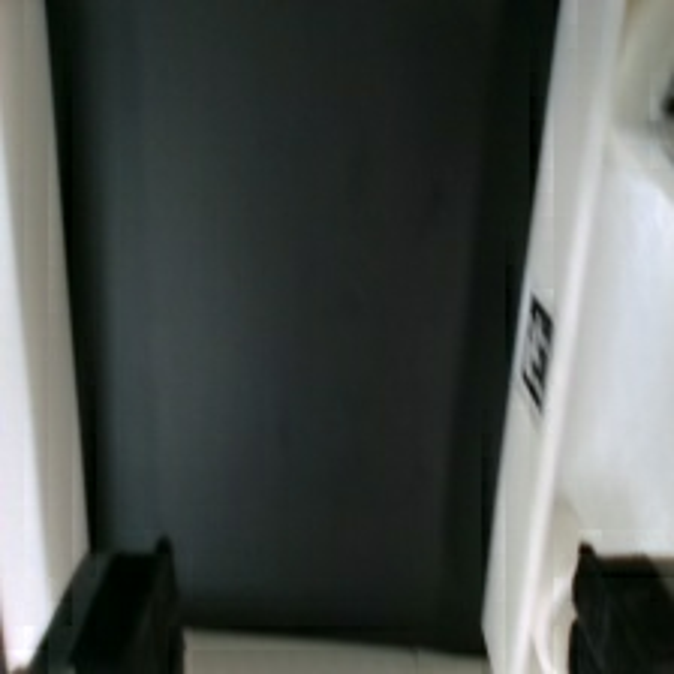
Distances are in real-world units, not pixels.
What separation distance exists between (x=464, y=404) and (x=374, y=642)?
7.9cm

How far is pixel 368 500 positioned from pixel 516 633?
67 mm

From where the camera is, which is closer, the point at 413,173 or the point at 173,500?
the point at 413,173

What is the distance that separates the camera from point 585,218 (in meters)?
0.164

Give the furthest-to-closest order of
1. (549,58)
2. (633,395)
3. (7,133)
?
(633,395), (549,58), (7,133)

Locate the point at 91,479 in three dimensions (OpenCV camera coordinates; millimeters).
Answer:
(-110, 37, 210)

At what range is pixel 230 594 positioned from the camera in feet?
0.730

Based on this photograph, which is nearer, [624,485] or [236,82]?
[236,82]

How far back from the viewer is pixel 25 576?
18.2 centimetres

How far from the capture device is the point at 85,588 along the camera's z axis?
73mm

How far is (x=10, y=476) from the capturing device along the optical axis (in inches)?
6.78

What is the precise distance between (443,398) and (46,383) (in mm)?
156

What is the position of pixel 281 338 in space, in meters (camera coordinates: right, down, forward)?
(-0.025, 0.002, 0.198)

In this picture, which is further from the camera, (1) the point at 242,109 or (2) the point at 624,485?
(2) the point at 624,485

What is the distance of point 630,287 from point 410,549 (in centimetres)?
11.0

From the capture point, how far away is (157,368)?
20.0 centimetres

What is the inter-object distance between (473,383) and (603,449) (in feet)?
0.191

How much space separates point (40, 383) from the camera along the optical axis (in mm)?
173

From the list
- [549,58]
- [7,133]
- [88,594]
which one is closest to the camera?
[88,594]

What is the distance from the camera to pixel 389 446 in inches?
8.20

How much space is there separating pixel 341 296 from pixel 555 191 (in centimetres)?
8.4

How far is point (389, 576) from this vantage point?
0.726 feet

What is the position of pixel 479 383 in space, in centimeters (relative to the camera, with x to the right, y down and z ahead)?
(5.9, 1.2, 20.2)
